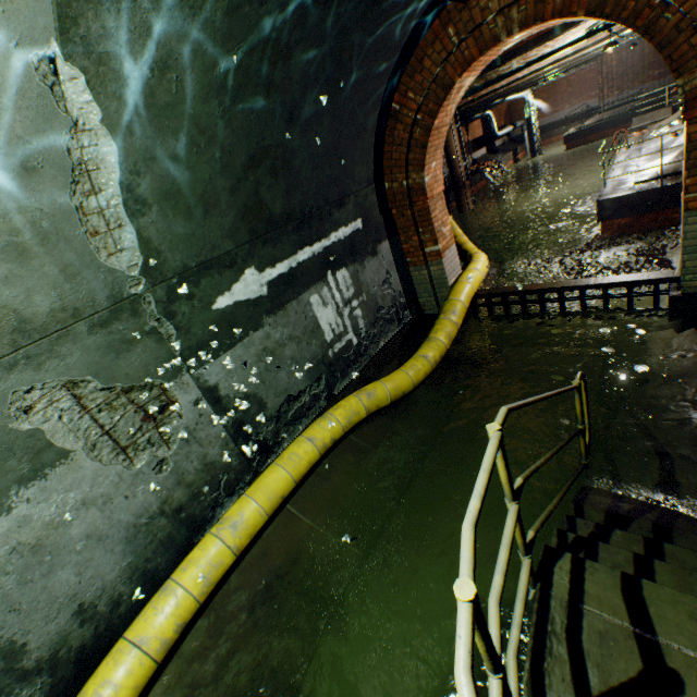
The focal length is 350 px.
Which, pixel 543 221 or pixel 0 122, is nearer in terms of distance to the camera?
pixel 0 122

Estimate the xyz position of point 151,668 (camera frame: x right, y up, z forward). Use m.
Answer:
(-1.61, -2.62, 2.86)

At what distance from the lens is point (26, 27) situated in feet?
5.83

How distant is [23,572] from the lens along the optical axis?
8.48 ft

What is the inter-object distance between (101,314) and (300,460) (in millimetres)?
2589

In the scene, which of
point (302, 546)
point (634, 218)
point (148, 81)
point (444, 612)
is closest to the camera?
point (148, 81)

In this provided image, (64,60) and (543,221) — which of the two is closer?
(64,60)

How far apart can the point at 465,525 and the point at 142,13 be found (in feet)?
10.6

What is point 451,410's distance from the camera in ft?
16.6

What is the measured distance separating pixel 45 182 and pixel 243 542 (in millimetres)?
3537

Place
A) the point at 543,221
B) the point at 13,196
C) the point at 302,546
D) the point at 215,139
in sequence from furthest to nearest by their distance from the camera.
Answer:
the point at 543,221 → the point at 302,546 → the point at 215,139 → the point at 13,196

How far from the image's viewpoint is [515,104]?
3997 centimetres

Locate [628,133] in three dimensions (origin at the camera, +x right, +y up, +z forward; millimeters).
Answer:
(14937, 11457, 18562)

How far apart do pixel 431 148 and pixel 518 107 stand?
151 feet

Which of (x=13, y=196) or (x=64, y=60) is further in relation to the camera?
(x=13, y=196)

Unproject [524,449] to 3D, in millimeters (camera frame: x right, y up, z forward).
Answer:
(2092, -1198, 4145)

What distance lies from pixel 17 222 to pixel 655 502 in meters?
5.33

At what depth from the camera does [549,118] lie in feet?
128

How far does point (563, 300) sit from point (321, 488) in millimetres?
4946

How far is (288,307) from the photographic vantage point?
465 centimetres

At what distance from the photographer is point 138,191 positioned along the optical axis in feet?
9.54

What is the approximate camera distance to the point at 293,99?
12.0 feet

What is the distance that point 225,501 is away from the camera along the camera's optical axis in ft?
13.2
